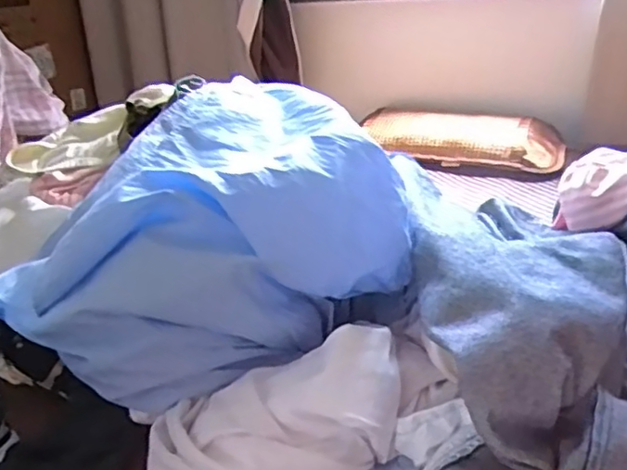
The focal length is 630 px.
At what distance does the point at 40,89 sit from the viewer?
1024mm

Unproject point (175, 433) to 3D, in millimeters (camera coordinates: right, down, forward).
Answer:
(-113, 162, 518)

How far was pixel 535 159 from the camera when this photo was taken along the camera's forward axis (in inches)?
45.26

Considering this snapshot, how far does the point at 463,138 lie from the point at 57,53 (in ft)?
3.123

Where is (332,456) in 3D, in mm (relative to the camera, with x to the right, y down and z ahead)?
(14, 168, 482)

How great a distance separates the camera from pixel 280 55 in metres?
1.241

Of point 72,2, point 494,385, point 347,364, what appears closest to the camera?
point 494,385

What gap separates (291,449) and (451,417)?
12.6cm

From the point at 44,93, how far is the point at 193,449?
759 mm

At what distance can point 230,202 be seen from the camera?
0.508 m

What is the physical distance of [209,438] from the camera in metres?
0.501

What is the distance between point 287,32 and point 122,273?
2.688 ft

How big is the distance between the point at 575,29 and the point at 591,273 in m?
1.084

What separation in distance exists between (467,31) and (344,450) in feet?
4.134

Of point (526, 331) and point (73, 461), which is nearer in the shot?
point (526, 331)

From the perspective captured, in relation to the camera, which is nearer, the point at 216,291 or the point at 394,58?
the point at 216,291

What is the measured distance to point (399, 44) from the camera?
5.027 ft

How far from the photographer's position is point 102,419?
0.553 meters

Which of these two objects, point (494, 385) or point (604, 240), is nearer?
point (494, 385)

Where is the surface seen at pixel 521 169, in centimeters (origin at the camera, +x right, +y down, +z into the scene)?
(38.2, -12.1, 115.0)

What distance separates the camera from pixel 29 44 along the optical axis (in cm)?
124.1

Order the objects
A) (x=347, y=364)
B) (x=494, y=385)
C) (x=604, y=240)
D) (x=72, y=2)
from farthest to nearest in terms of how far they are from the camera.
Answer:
(x=72, y=2)
(x=604, y=240)
(x=347, y=364)
(x=494, y=385)

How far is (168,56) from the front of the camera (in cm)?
145.4
